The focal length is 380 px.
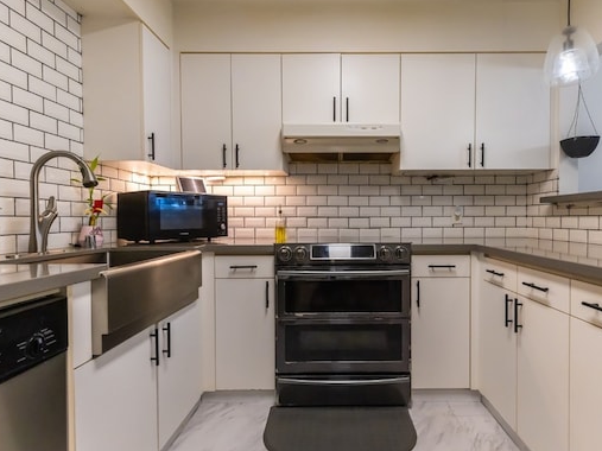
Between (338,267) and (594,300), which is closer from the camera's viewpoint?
(594,300)

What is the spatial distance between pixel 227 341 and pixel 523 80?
251cm

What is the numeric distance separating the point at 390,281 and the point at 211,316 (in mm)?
1074

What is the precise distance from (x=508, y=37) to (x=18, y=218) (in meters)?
2.90

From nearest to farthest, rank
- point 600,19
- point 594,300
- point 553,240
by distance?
point 594,300, point 600,19, point 553,240

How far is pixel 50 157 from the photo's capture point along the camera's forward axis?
1.65 m

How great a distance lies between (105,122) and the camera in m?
2.17

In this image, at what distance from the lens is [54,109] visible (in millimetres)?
1959

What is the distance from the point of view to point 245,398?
91.3 inches

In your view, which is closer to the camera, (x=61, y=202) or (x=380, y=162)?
(x=61, y=202)

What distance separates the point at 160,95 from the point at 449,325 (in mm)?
2234

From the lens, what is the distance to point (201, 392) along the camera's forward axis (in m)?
2.27

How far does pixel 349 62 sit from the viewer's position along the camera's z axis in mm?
2459

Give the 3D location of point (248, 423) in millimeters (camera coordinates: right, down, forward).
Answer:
(-277, 1070, 2053)

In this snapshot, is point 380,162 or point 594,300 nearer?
point 594,300

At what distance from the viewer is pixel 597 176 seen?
7.41ft

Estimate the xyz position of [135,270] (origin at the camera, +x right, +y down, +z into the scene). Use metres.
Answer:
(-0.56, 0.15, 1.34)

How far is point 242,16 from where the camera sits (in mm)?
2511

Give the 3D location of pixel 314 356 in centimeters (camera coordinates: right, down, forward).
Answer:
(8, 76, 217)

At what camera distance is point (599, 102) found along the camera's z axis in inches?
87.4

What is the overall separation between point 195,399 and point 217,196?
4.07ft

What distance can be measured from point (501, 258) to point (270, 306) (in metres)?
1.31

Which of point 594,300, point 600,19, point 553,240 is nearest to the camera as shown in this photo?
point 594,300
